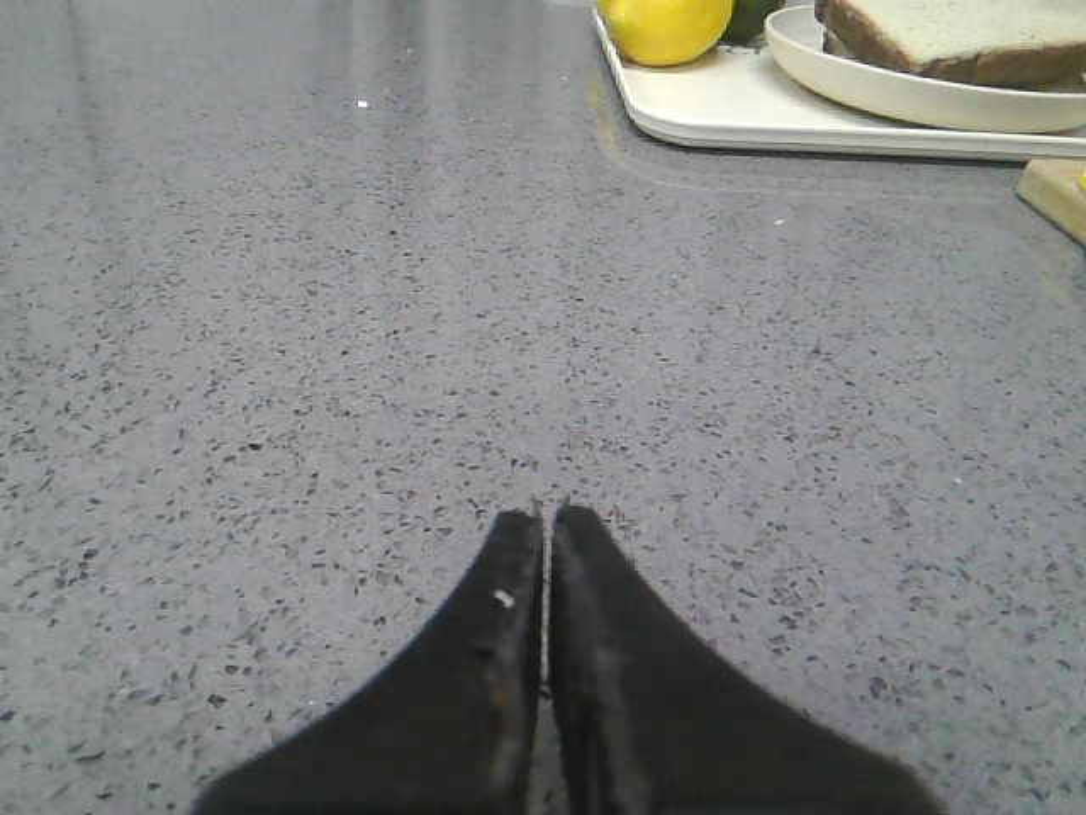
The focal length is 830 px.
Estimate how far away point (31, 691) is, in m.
0.14
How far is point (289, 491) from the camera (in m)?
0.19
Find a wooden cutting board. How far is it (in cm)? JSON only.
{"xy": [1049, 185], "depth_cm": 34.5}
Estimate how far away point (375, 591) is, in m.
0.17
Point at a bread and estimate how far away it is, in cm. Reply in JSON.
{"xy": [1008, 43], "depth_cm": 41.0}
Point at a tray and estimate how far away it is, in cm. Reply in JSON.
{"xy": [733, 101], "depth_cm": 45.0}
